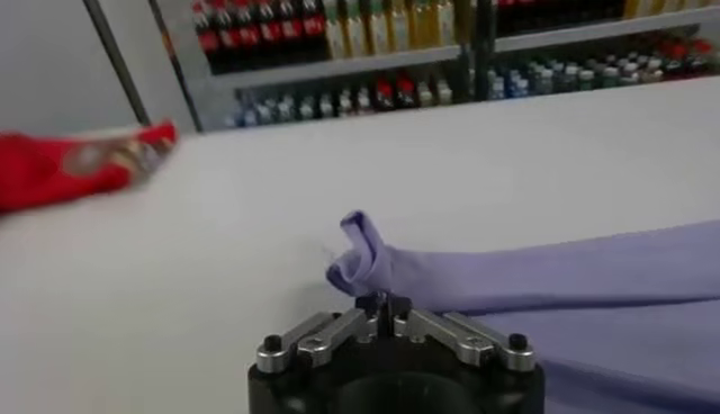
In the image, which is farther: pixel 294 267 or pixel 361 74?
pixel 361 74

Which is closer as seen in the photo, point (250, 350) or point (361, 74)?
point (250, 350)

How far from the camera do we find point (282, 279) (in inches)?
11.22

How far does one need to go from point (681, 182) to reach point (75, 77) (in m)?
2.429

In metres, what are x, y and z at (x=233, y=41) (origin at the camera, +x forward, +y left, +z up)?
(1.226, 0.421, 0.571)

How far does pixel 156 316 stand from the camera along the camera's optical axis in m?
0.270

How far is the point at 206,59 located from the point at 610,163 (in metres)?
1.323

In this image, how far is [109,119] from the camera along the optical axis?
200.5cm

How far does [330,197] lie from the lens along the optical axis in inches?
14.76

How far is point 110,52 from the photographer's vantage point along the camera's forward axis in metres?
1.805

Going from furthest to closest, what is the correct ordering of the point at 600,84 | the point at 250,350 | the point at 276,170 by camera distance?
1. the point at 600,84
2. the point at 276,170
3. the point at 250,350

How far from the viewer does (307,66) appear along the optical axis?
1244mm

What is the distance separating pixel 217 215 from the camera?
0.377 meters

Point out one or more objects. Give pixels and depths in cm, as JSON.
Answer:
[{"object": "lavender T-shirt", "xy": [541, 287], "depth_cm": 25.5}]

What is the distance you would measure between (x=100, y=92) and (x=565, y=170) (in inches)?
90.02

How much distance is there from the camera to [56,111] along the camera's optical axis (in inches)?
77.90

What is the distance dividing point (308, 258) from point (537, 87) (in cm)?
128.6

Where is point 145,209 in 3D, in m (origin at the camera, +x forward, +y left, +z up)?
(0.406, 0.236, 0.004)
